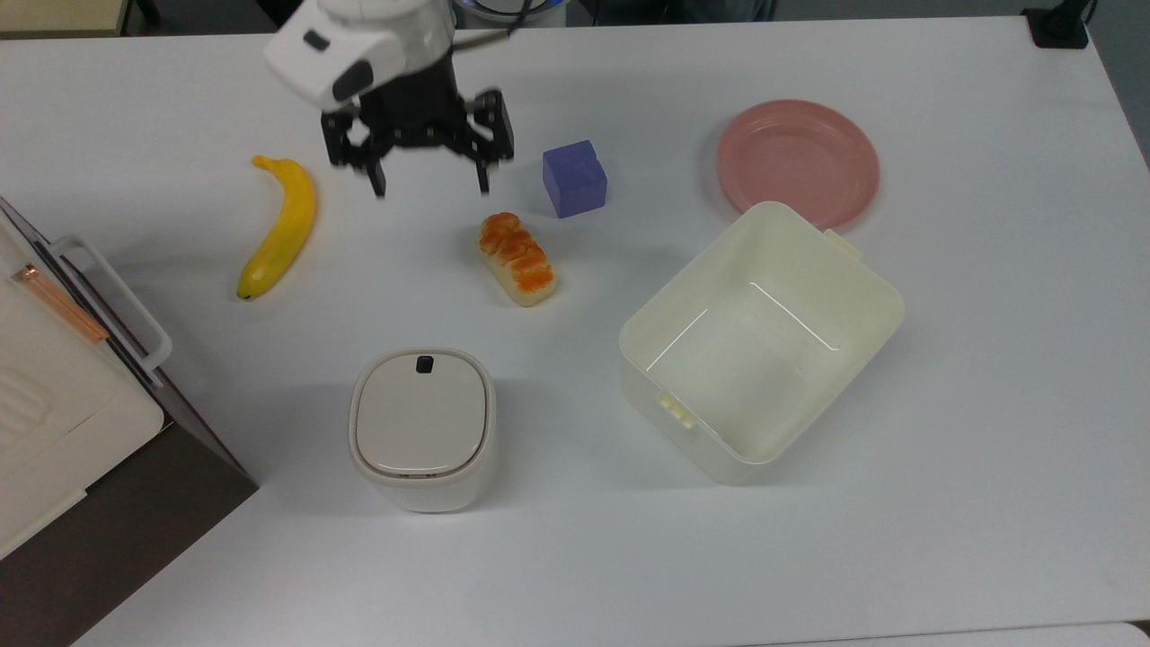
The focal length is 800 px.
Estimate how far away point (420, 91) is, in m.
0.578
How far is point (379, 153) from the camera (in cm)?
65.6
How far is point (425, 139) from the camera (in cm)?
65.3
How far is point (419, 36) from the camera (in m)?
0.534
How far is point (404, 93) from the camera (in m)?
0.576
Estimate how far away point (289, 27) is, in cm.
53.2
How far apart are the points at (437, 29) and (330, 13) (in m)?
0.069
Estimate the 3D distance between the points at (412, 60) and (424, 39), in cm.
1.7
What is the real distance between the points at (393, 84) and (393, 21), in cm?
5.9
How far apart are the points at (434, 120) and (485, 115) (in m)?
0.041
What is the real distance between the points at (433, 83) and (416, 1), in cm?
7.6
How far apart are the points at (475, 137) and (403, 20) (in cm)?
16.8
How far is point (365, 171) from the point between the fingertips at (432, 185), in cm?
6.1
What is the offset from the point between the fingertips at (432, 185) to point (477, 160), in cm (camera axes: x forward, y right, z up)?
-4.4, 4.6, 1.4
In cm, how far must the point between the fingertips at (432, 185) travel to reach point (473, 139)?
6.5
